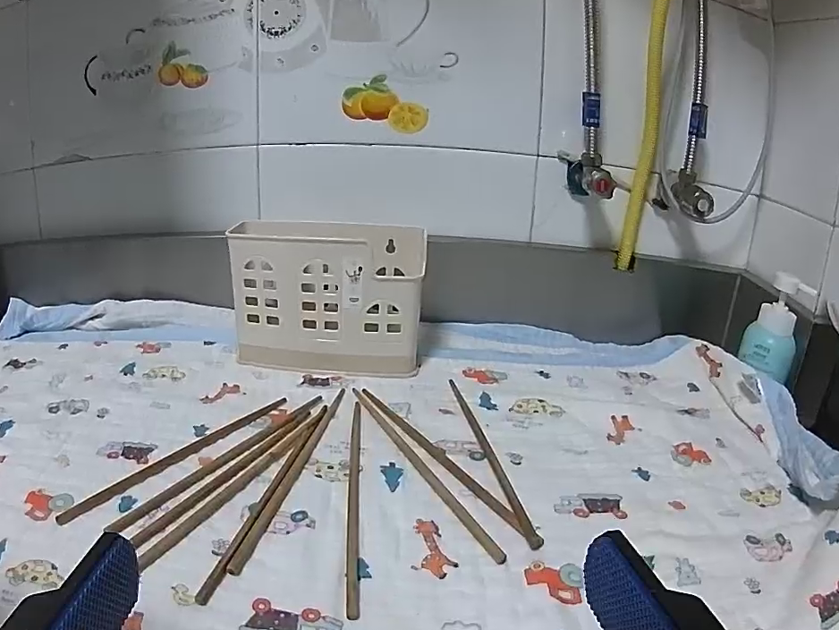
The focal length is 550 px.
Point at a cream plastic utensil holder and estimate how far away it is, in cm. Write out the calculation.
Location: (326, 295)
Endpoints: (233, 294), (420, 303)
Span in the image = √((420 - 233)² + (303 - 294)²) = 187 px
Physical span ≈ 19.0 cm
Distance = focal length × physical span / span in the image = 550 × 19.0 / 187 = 55.9 cm
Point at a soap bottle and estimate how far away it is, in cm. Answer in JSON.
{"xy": [771, 333], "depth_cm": 47.6}
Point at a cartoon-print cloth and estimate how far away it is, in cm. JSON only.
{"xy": [626, 489], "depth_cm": 39.9}
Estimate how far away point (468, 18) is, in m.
0.52
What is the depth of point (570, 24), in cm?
50.4
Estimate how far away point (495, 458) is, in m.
0.43
